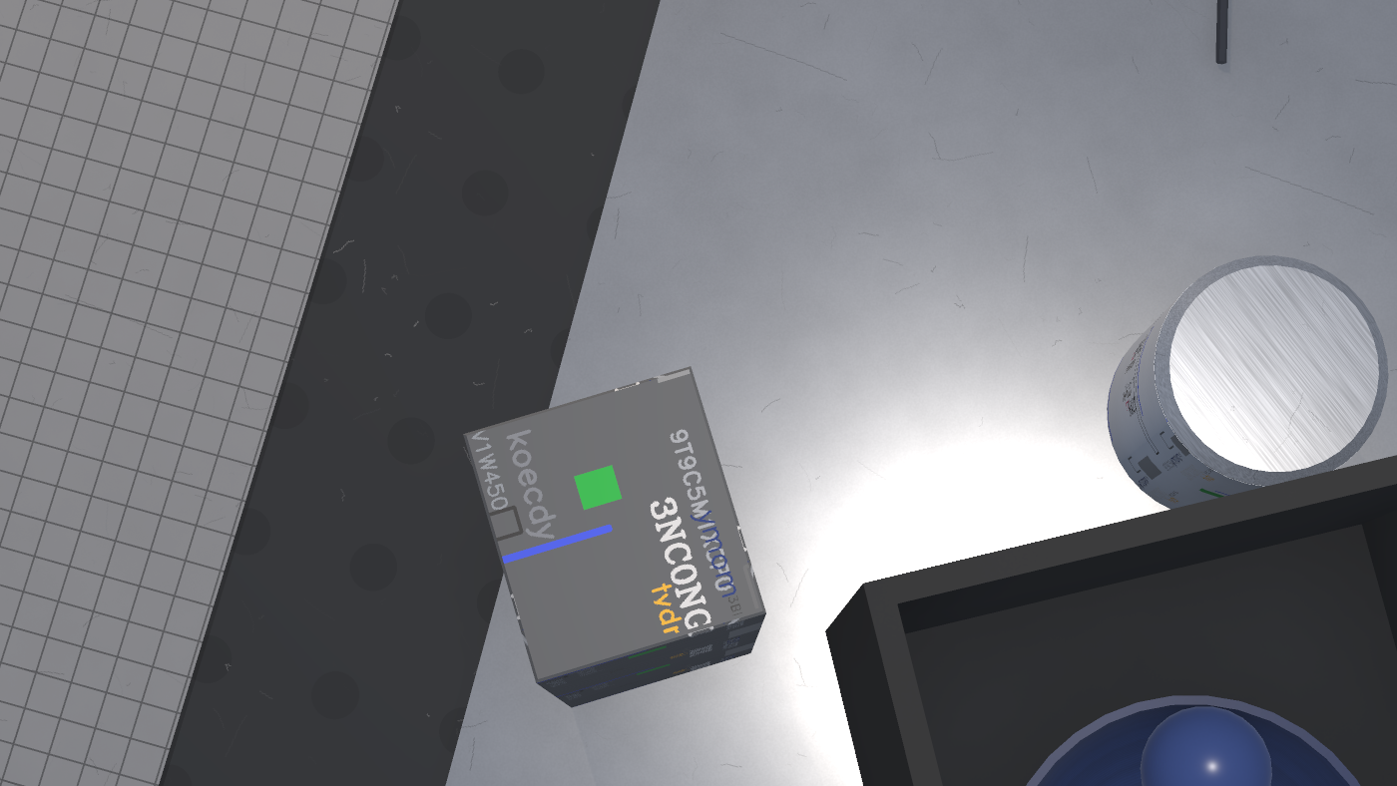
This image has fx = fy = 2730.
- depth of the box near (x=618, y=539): 0.746 metres
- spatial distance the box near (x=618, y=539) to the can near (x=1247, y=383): 0.229 metres
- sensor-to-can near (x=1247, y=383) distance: 0.859 metres
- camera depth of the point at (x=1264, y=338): 0.861 metres
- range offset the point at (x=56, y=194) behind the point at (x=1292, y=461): 0.862 metres
